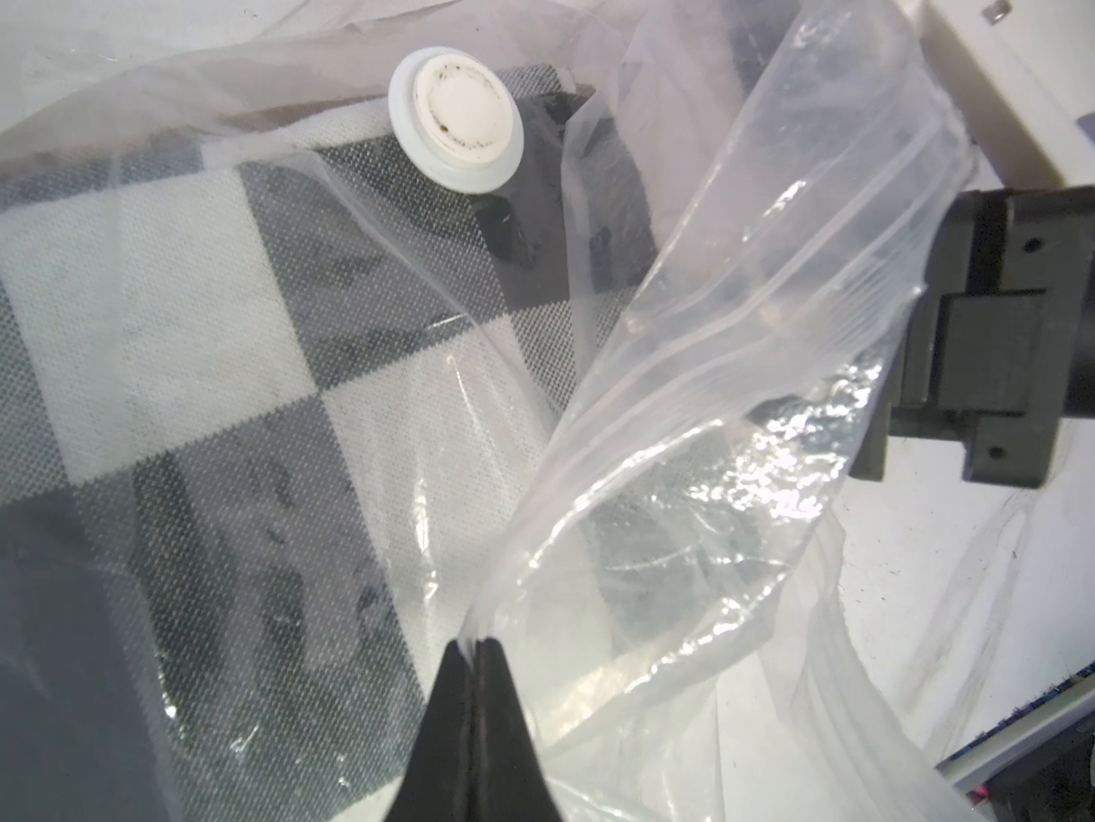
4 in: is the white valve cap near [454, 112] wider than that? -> no
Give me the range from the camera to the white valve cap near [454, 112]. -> about 7 in
